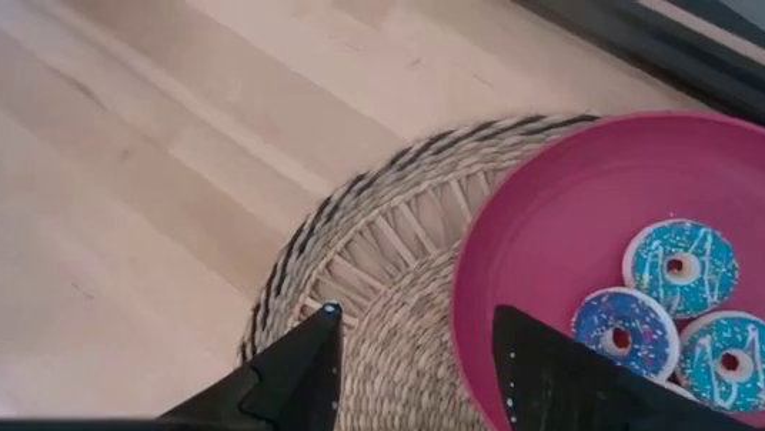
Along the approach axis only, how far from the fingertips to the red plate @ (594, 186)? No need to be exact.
roughly 0.14 metres
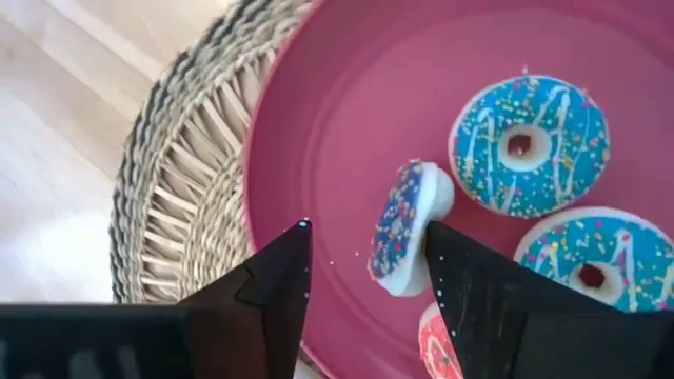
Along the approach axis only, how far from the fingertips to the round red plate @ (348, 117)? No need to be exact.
roughly 0.06 metres
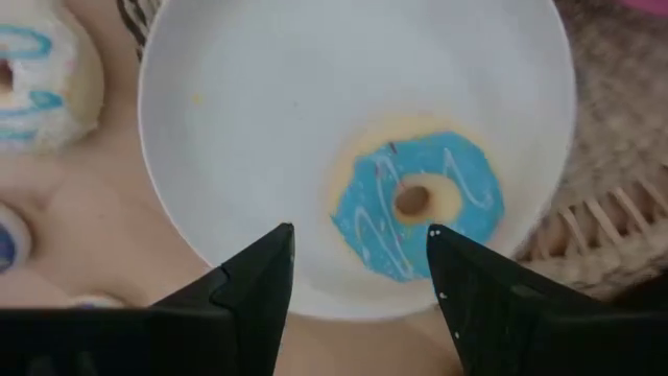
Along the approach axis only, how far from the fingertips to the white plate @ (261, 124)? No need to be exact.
roughly 0.08 metres
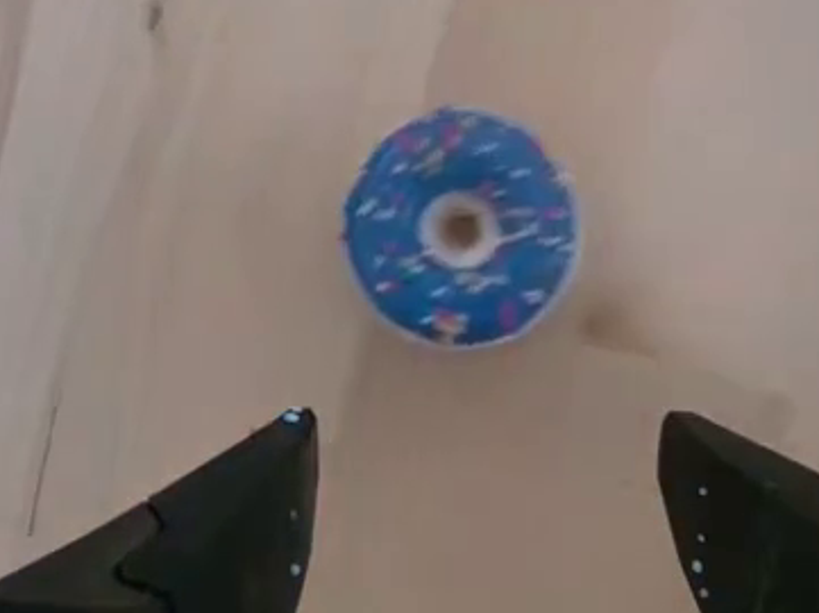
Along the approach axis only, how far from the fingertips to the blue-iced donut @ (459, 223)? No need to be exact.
roughly 0.05 metres
